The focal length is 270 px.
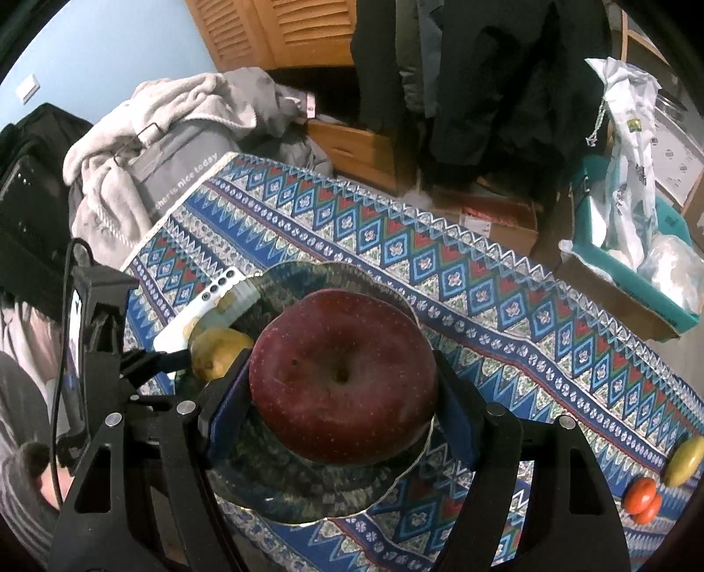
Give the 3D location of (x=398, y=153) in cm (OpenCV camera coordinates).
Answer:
(15.9, -35.8, 66.8)

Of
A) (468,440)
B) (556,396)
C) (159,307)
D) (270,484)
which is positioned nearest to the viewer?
(468,440)

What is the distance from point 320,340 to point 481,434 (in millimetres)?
60

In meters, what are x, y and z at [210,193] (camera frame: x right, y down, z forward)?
(-0.216, -0.150, 0.395)

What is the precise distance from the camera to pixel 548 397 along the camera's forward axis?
0.573 ft

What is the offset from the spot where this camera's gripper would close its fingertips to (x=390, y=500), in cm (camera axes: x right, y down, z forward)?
(4.0, 14.2, 3.9)

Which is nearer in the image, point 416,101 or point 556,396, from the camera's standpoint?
point 556,396

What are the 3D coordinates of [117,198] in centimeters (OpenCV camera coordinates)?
(-38.5, -15.0, 33.3)

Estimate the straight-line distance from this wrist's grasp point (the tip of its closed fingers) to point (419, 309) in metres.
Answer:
0.158

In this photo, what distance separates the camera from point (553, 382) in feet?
0.586

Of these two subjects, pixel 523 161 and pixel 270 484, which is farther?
pixel 523 161

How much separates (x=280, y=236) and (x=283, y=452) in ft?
0.856

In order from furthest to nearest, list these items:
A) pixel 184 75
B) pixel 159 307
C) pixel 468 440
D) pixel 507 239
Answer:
1. pixel 184 75
2. pixel 507 239
3. pixel 159 307
4. pixel 468 440

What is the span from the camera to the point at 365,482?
0.624 ft

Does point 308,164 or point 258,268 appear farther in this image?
point 308,164

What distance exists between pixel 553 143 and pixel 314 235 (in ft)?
1.440

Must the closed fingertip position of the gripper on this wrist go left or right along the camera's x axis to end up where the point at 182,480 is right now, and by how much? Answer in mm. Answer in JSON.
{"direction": "left", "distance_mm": 39}

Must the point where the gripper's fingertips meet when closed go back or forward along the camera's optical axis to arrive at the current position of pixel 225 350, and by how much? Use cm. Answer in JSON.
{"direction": "forward", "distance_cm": 7.8}

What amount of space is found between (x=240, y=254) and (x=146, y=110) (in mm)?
360

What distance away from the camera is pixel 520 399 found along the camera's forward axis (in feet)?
0.584

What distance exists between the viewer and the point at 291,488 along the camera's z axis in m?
0.197

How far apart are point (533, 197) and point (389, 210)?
50.9cm

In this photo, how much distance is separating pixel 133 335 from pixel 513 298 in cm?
48.9

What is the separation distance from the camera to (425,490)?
0.529ft

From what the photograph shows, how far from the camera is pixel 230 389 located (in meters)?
0.084

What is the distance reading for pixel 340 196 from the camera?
0.338m

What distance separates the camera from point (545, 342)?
0.623ft
